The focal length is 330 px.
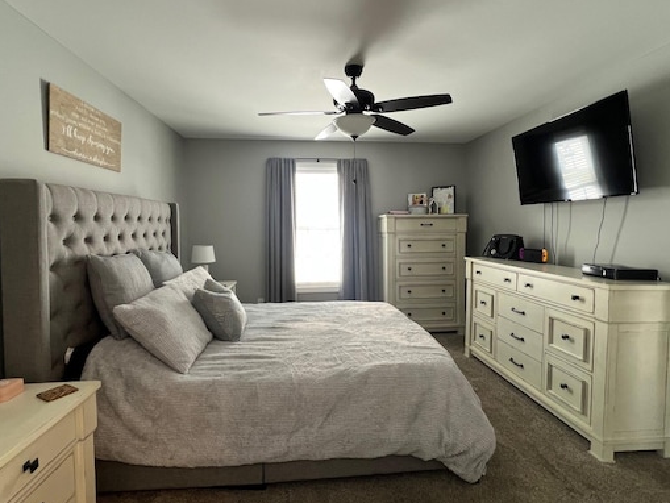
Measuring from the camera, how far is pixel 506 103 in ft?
9.96

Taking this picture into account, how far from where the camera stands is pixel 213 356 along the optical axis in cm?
191

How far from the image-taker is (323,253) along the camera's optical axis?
449cm

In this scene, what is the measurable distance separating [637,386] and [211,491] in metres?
2.43

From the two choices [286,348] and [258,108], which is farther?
[258,108]

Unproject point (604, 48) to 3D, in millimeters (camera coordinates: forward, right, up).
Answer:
(2057, 1698, 1287)

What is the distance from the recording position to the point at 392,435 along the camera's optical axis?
66.8 inches

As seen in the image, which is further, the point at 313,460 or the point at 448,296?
the point at 448,296

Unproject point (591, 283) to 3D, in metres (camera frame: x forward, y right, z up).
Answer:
(2.02, 1.53, -0.19)

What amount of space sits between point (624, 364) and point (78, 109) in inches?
143

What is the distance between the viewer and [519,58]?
7.13ft

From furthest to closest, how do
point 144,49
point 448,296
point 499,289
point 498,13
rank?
point 448,296 → point 499,289 → point 144,49 → point 498,13

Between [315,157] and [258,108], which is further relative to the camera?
[315,157]

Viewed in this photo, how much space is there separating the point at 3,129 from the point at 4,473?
4.83ft

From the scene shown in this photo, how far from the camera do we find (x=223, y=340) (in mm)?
2155

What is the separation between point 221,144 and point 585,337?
4100 millimetres

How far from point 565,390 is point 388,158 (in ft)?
10.6

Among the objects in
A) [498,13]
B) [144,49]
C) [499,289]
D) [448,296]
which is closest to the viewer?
[498,13]

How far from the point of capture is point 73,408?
128 centimetres

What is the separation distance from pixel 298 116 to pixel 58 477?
9.82ft

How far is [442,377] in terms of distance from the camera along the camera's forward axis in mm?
1767

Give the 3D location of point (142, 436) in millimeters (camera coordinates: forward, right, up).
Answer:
(1604, -899, -858)

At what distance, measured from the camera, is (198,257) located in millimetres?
3647
